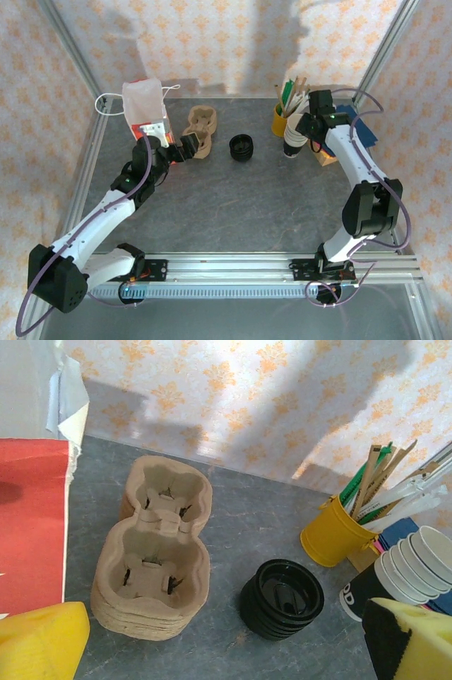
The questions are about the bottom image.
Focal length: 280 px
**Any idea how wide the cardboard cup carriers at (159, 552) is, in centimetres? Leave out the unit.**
10.7

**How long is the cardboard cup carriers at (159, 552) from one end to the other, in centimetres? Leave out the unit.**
21.9

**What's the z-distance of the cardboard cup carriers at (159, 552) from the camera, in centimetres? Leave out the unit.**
31.1

